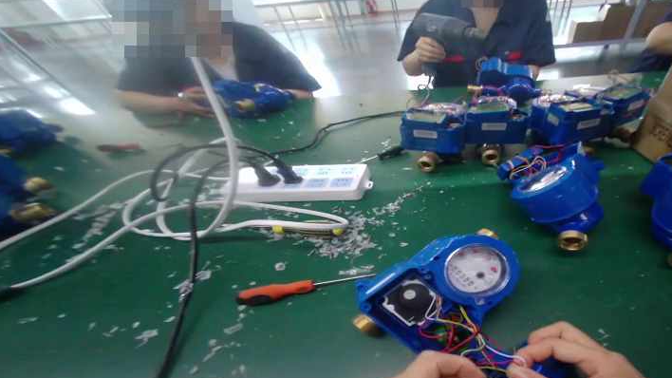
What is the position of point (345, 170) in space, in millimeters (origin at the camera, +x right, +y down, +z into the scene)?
(19, -42, 559)

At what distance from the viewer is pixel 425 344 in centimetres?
20.7

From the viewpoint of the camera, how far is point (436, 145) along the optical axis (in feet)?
1.65

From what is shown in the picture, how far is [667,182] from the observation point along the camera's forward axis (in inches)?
9.44

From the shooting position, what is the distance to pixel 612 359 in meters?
0.12

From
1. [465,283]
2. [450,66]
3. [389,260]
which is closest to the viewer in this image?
[465,283]

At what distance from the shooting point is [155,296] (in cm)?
44.6

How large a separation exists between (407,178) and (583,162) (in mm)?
295

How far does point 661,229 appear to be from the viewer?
238 millimetres

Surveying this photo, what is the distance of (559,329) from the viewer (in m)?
0.16

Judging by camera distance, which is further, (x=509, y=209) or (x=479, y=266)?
(x=509, y=209)

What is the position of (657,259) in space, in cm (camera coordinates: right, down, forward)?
(37.1, 10.3, 23.6)

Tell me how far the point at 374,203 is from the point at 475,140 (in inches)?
9.08

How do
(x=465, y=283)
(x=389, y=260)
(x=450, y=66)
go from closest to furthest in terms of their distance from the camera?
(x=465, y=283), (x=389, y=260), (x=450, y=66)

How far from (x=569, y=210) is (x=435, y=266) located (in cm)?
19.0

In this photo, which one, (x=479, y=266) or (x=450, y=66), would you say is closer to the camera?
(x=479, y=266)

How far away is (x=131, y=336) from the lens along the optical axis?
393 millimetres

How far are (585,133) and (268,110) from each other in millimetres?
852

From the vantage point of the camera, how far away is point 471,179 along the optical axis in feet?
1.59

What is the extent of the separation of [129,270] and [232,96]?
2.165 ft

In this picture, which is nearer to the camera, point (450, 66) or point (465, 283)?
point (465, 283)

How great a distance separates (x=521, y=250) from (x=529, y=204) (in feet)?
0.29

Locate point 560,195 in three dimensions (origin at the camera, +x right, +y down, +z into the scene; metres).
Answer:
(0.235, 0.003, 0.265)
